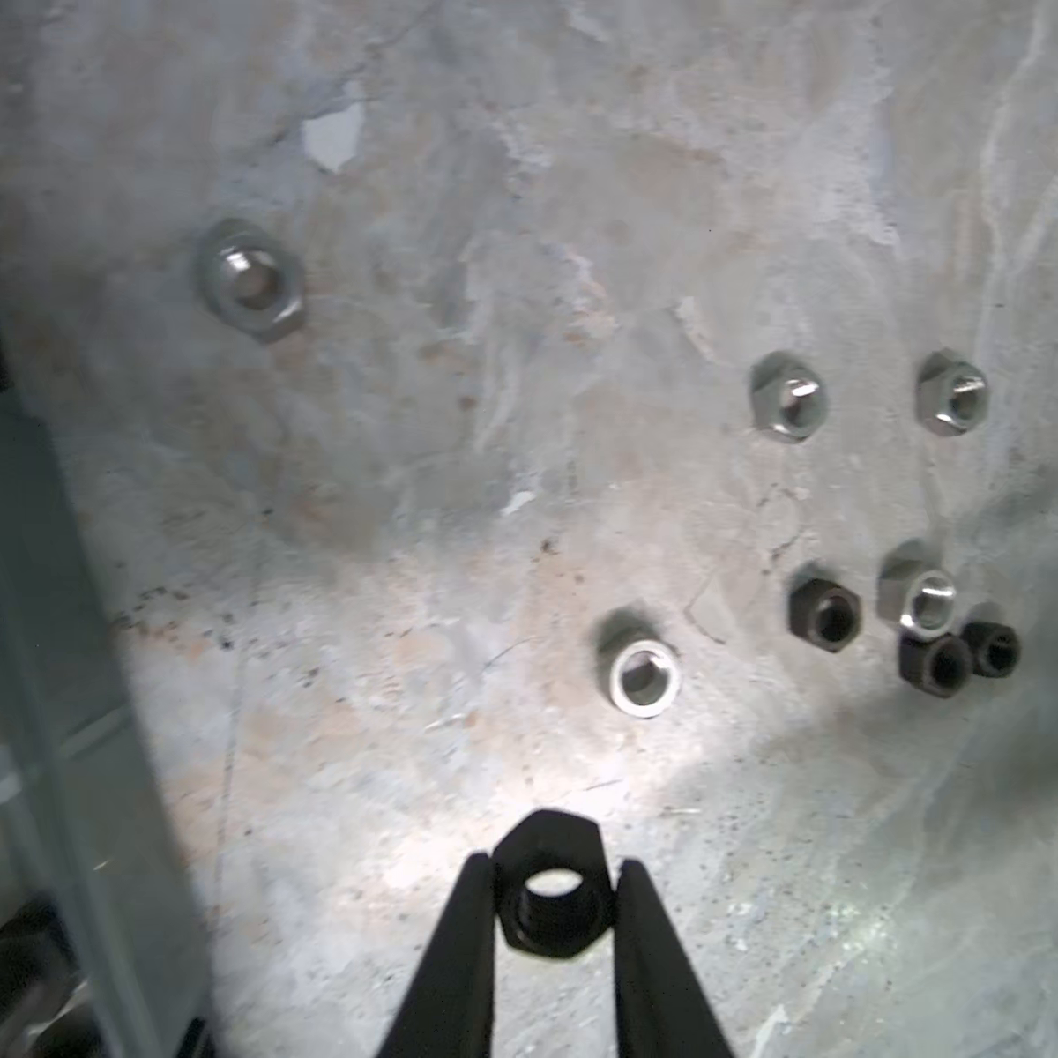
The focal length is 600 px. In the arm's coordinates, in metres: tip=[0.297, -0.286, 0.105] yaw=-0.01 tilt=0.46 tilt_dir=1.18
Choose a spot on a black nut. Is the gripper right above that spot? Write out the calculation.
Black nut: at (556, 927)
Spot straight below the gripper: (542, 885)
Offset right in the image ≈ 0.001 m
Offset up in the image ≈ -0.003 m
Image right, in the arm's axes = (cos(yaw), sin(yaw)) = (cos(-0.01), sin(-0.01)) = (1.000, -0.010)
Image up, in the arm's axes = (-sin(yaw), cos(yaw)) = (0.010, 1.000)
Move = offset right × image right + offset up × image up = 0.001 × (1.000, -0.010) + (-0.003) × (0.010, 1.000) = (0.001, -0.003) m
New position = tip + move = (0.297, -0.286) + (0.001, -0.003) = (0.298, -0.289) m
Length of the move = √(0.001² + (-0.003)²) = 0.003 m
Lined up (within 0.02 m)? 0.003 < 0.02, so yes
